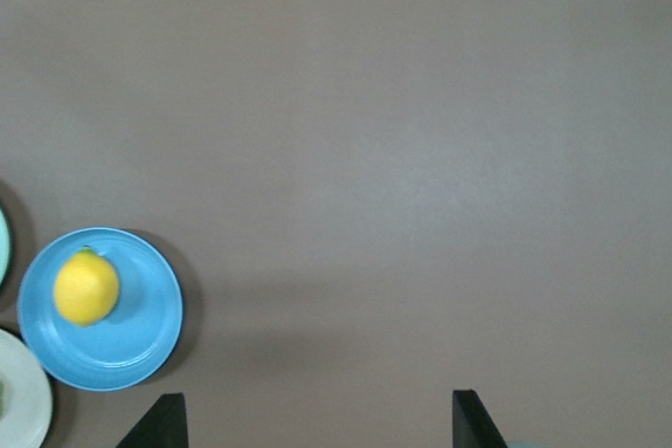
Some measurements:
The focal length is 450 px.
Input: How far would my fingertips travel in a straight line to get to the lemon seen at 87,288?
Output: About 44.8 cm.
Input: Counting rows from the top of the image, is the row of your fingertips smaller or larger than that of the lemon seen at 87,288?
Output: Larger.
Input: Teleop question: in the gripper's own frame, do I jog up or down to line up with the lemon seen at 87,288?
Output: Down.
